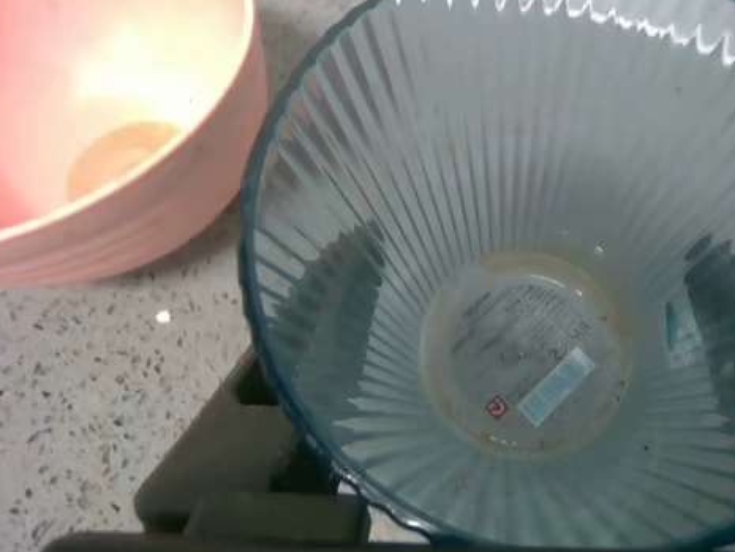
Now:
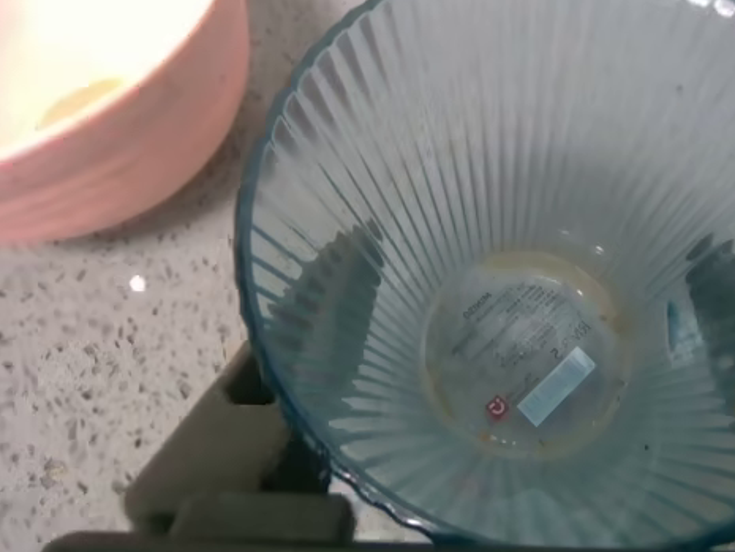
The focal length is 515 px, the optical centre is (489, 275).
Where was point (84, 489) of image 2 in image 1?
[117, 509]
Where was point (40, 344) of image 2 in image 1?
[75, 373]
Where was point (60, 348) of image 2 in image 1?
[94, 378]
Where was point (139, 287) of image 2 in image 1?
[165, 319]
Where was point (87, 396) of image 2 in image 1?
[118, 422]
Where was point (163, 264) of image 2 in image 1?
[186, 298]
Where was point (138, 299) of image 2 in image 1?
[163, 331]
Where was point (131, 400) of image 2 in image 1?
[159, 427]
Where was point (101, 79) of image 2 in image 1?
[128, 124]
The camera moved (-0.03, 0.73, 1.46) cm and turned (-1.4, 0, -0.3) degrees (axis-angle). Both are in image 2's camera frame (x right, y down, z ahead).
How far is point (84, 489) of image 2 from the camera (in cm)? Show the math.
Match in image 1: (117, 509)
Lens distortion: small
With the camera's turn undone = (117, 509) rotated by (1.4, 0, 0.3) degrees = (120, 492)
Parallax in x = 120 - 84 = 36 px
Pixels from centre = 120 - 489 = -369 px
Depth = (focal length × move right - pixels from centre × move ahead) / parallax = (515 × (-0.03) - (-369) × 1.46) / 36 = (-15.45 - (-538.74)) / 36 = 523.29 / 36 = 14.5 cm
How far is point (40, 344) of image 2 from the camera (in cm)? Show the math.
Match in image 1: (75, 373)
Lens distortion: small
With the camera's turn undone = (75, 373) rotated by (1.4, 0, 0.3) degrees = (76, 358)
Parallax in x = 76 - 40 = 36 px
Pixels from centre = 76 - 489 = -413 px
Depth = (focal length × move right - pixels from centre × move ahead) / parallax = (515 × (-0.03) - (-413) × 1.46) / 36 = (-15.45 - (-602.98)) / 36 = 587.53 / 36 = 16.3 cm
